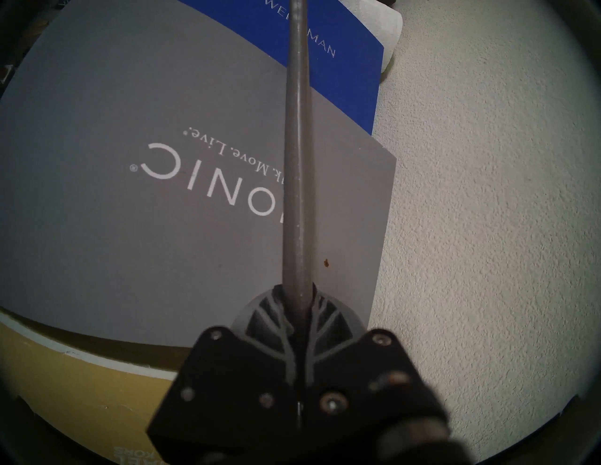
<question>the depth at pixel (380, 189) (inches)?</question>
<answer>Its depth is about 8.1 in.</answer>
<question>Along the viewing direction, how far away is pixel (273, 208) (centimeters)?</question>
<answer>The depth is 13.8 cm.</answer>
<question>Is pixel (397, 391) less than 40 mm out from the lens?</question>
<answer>No.</answer>
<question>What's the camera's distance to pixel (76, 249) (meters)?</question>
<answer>0.080 m.</answer>
